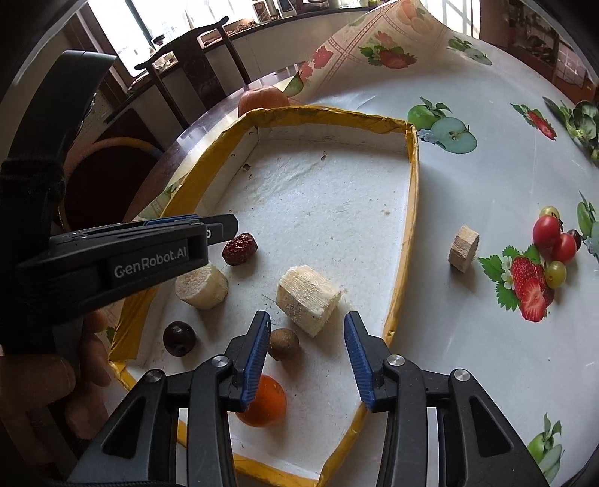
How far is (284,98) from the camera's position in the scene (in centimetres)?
23.7

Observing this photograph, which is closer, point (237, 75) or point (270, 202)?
point (270, 202)

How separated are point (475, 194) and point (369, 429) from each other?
214 mm

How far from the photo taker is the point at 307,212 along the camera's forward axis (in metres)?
0.195

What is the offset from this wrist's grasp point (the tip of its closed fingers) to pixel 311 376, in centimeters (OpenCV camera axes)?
(0.2, 4.0, 0.6)

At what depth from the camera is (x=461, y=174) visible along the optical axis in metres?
0.181

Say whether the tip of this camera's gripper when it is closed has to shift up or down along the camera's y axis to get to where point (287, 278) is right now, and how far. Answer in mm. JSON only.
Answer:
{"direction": "up", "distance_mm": 24}

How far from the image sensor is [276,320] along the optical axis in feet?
0.522

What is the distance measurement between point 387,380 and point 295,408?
8.5 cm

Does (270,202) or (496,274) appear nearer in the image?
(496,274)

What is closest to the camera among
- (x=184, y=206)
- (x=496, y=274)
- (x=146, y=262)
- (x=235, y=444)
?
(x=146, y=262)

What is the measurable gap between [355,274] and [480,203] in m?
0.140

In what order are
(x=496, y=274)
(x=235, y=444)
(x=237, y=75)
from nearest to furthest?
1. (x=235, y=444)
2. (x=496, y=274)
3. (x=237, y=75)

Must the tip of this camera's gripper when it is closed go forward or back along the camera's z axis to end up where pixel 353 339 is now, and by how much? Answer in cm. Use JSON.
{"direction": "back", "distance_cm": 3.1}

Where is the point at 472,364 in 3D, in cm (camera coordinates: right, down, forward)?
(11.5, 7.3, 11.6)

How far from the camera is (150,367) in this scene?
0.159m

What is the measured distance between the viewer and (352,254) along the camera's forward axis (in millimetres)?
169

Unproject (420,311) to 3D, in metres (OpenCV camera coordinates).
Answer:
(0.079, 0.037, 0.142)

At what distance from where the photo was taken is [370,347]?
88mm

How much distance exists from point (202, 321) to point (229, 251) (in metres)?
0.062

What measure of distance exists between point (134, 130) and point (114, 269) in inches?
47.57

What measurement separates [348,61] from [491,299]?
1.215 feet

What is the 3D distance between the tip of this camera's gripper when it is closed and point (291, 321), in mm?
30

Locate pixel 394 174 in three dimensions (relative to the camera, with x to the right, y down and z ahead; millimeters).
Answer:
(82, -77, 192)

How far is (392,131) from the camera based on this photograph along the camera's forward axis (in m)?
0.187

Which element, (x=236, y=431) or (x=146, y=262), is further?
(x=236, y=431)

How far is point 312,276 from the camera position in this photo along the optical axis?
13.8 centimetres
